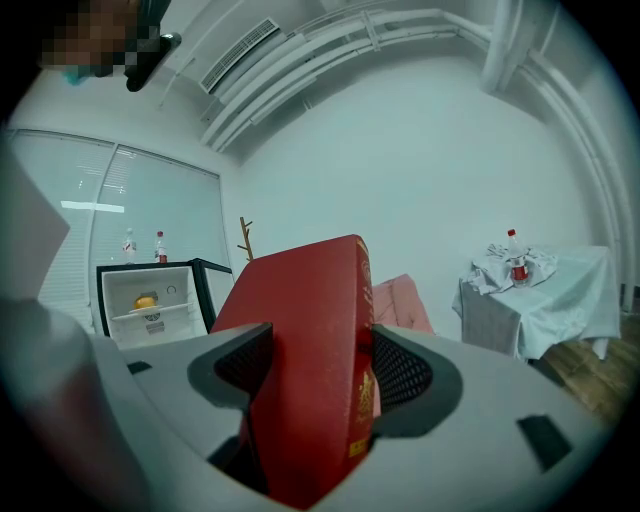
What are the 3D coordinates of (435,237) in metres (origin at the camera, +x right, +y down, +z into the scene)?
(0.707, -0.086, 0.805)

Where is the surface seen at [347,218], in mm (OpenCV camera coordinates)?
(187, -236, 1059)

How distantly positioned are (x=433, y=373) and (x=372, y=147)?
1.291 m

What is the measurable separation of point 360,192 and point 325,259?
1.029 m

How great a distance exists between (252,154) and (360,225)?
157.8 cm

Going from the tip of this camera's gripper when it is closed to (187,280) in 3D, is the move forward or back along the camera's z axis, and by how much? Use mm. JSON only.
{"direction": "forward", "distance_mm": 439}

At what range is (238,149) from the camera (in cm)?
166.7

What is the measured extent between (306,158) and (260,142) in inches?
31.74

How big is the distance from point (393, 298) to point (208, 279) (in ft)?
3.248

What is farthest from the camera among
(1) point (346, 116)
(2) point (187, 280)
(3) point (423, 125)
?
(1) point (346, 116)

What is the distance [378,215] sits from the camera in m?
0.964

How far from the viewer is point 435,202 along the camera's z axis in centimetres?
80.0

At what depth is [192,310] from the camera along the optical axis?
0.539 meters

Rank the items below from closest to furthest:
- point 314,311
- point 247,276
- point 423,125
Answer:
point 314,311 < point 247,276 < point 423,125

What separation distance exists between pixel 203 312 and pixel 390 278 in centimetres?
103.3

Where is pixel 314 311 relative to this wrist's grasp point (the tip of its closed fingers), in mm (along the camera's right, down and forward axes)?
(2, -13, -9)

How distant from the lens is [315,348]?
7.8cm

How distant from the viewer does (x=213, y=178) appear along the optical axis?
1295mm

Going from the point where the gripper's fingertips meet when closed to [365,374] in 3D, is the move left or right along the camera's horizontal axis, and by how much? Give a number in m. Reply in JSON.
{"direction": "right", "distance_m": 0.032}

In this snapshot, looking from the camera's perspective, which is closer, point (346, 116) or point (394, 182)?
point (394, 182)

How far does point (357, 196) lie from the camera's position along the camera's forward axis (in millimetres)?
1028

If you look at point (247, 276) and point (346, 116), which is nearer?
point (247, 276)

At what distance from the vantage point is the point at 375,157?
96.3cm

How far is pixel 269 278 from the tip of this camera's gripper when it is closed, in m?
0.053

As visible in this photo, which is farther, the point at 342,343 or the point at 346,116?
the point at 346,116

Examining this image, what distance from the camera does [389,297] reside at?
2.797ft

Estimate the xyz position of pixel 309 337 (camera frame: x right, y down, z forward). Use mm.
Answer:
(-7, 53, 85)
